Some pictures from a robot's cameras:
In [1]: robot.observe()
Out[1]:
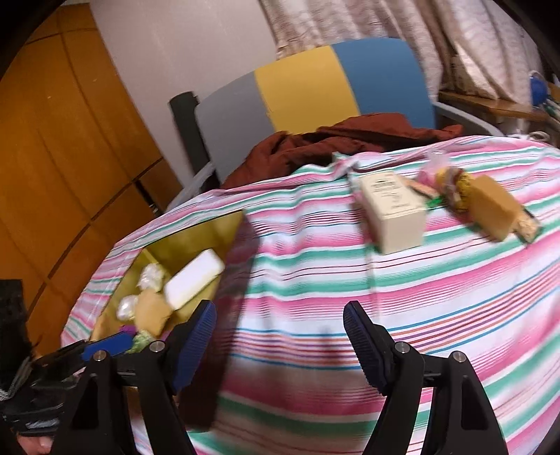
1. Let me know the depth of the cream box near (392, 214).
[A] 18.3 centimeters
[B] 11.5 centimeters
[A]
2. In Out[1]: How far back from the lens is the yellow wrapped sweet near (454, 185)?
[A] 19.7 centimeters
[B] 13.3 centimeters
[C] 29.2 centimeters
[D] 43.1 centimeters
[A]
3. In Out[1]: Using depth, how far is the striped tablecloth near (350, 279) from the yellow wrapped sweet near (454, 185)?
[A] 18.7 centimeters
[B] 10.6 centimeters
[A]
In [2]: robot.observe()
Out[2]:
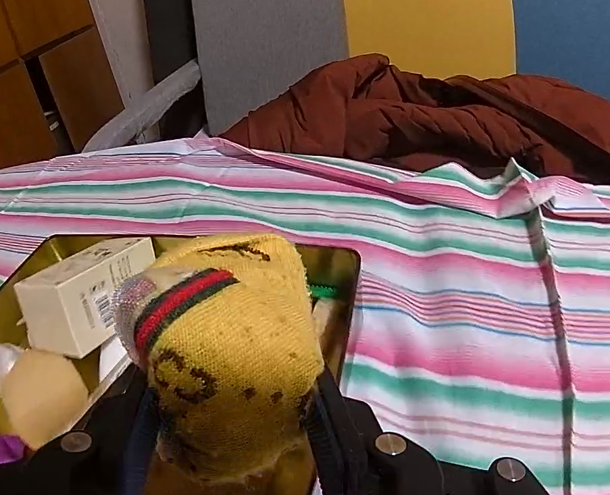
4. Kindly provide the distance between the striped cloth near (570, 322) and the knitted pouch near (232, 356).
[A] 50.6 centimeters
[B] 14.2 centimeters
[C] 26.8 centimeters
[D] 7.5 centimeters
[C]
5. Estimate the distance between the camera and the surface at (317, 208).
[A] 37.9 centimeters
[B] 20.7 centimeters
[A]
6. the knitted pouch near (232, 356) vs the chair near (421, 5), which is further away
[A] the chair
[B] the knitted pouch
[A]
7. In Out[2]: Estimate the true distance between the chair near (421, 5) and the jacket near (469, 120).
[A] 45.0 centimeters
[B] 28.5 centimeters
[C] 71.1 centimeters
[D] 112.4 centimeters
[A]
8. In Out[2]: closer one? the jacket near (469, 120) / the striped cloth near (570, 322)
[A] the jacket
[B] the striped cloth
[B]
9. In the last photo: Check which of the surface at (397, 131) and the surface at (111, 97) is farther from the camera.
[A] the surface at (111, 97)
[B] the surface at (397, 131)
[A]
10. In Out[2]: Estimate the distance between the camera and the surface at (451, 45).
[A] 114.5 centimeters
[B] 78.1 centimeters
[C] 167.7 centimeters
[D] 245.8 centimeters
[B]
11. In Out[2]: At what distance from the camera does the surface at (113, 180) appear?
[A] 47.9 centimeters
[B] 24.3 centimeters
[A]
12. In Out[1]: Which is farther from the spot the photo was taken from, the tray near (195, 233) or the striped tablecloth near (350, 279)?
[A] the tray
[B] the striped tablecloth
[A]
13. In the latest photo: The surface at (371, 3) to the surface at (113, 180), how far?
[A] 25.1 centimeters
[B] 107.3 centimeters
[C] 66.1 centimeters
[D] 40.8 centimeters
[C]
